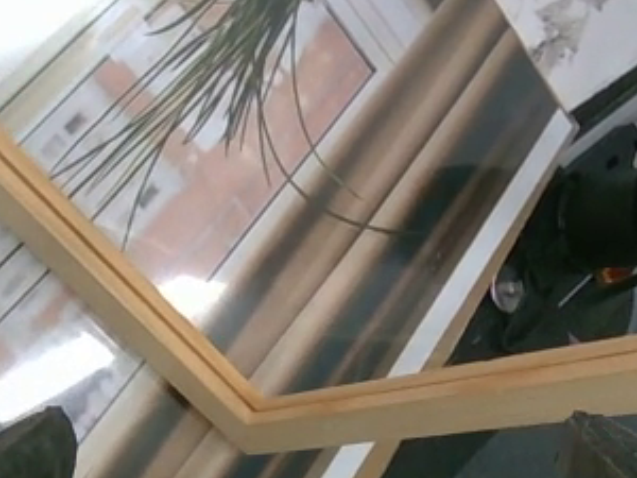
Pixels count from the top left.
Of pixel <461, 224> and pixel <164, 313>, which one is farther from the camera?
=> pixel <461, 224>
Range to pixel <35, 173>? (in inches)
=> roughly 13.0in
What's the distance to pixel <18, 117> from the camera position? (in inches)
=> roughly 13.5in
Give the depth of pixel <75, 304> relative to the camera. (in inches)
=> roughly 13.7in
